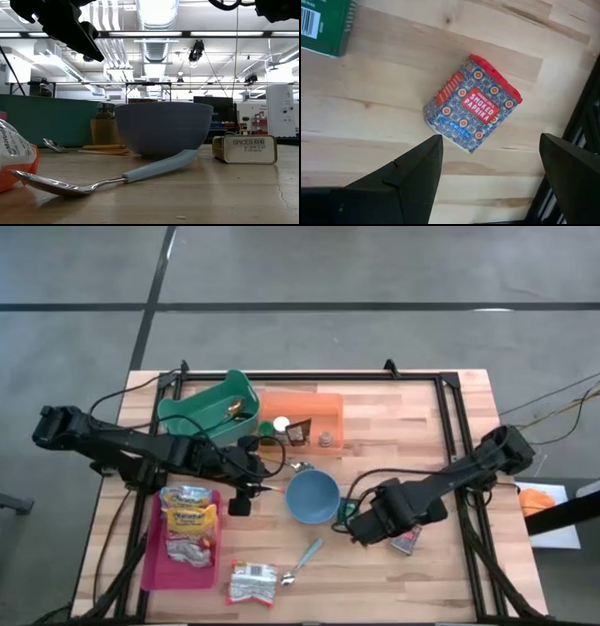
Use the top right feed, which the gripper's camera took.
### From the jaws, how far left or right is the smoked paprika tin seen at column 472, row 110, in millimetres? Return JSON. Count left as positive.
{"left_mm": 15}

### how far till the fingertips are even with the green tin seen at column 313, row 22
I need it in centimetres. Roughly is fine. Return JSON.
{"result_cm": 6}

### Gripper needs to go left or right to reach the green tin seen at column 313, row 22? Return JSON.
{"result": "left"}

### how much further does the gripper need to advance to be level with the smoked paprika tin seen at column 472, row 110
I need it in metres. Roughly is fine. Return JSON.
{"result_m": 0.09}

